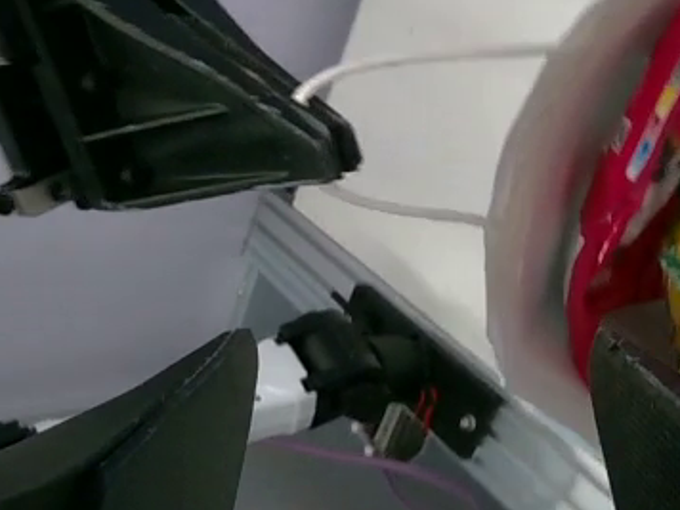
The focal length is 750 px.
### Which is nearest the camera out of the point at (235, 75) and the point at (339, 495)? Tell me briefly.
the point at (235, 75)

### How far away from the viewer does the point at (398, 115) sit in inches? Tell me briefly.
29.1 in.

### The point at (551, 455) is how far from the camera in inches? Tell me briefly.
It's about 23.6 in away.

